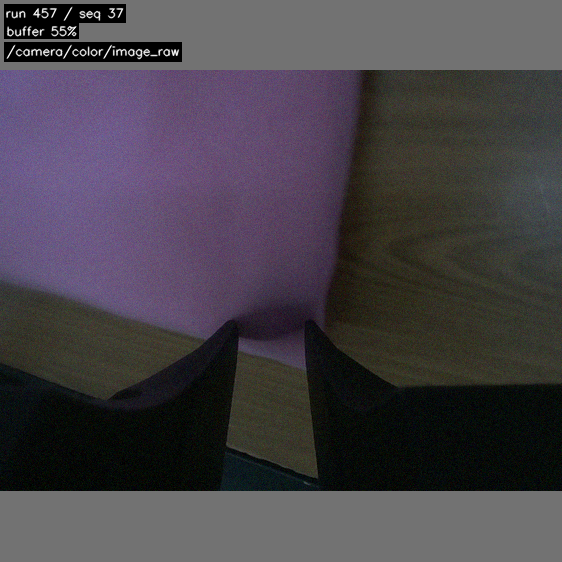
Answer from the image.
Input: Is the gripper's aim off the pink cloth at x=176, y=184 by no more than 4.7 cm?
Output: no
